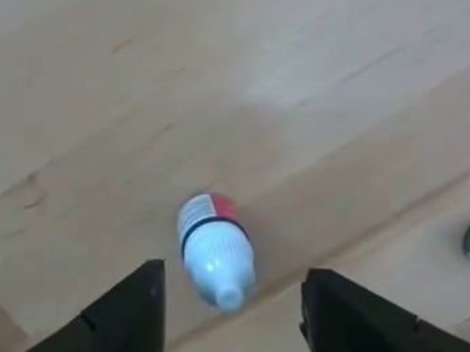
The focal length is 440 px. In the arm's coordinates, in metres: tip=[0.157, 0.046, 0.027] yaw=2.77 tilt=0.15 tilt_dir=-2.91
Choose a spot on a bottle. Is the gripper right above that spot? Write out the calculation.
Bottle: pixel (214, 247)
Where the gripper would land: (240, 281)
Error right in the picture ≈ -0.007 m
Error up in the picture ≈ 0.009 m
Picture right, in the arm's axes = (cos(yaw), sin(yaw)) = (cos(2.77), sin(2.77)) = (-0.932, 0.363)
Picture up, in the arm's axes = (-sin(yaw), cos(yaw)) = (-0.363, -0.932)
Move = error right × picture right + error up × picture up = -0.007 × (-0.932, 0.363) + 0.009 × (-0.363, -0.932) = (0.003, -0.011) m
Goal = tip + move = (0.157, 0.046) + (0.003, -0.011) = (0.160, 0.035) m
Length of the move = √(0.003² + (-0.011)²) = 0.011 m
Lined up (within 0.02 m)? 0.011 < 0.02, so yes
